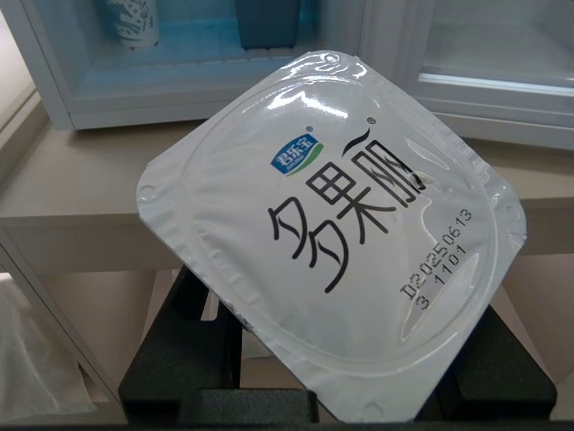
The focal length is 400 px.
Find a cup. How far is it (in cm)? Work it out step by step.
Location: (137, 31)
Endpoints: (113, 23), (158, 23)
Size in pixels = 158 − 113 = 45 px
Real size ≈ 5.6 cm
Depth = focal length × real size / size in pixels = 400 × 5.6 / 45 = 49.8 cm
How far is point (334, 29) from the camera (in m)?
0.48
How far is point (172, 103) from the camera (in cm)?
46.6
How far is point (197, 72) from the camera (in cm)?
47.8
